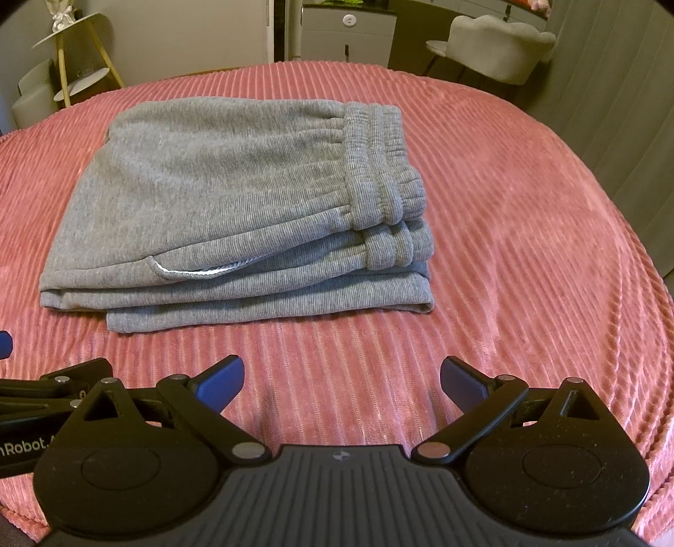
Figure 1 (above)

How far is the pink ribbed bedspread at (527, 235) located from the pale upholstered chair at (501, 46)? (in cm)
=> 109.6cm.
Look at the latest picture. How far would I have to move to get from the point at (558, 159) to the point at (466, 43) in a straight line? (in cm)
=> 90.1cm.
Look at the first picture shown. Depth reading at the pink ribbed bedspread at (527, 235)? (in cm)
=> 29.8cm.
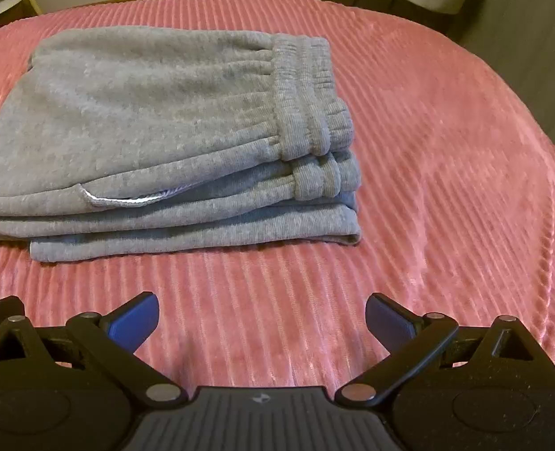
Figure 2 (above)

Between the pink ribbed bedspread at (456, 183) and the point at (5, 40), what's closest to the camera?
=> The pink ribbed bedspread at (456, 183).
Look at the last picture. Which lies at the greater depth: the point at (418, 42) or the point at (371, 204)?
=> The point at (418, 42).
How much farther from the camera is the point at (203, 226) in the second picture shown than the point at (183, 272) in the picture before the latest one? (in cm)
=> 4.5cm.
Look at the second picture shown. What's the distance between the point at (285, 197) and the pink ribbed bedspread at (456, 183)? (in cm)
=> 20.1cm.
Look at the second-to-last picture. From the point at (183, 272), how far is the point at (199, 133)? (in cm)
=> 15.8cm.
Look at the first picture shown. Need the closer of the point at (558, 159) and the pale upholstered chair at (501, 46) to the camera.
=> The point at (558, 159).
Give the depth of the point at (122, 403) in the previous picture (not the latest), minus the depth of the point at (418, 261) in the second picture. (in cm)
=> -19.0cm.
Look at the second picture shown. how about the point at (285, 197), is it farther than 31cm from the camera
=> No.
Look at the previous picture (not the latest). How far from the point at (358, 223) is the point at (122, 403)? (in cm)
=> 16.3cm.
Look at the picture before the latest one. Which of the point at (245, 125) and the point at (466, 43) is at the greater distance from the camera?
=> The point at (466, 43).
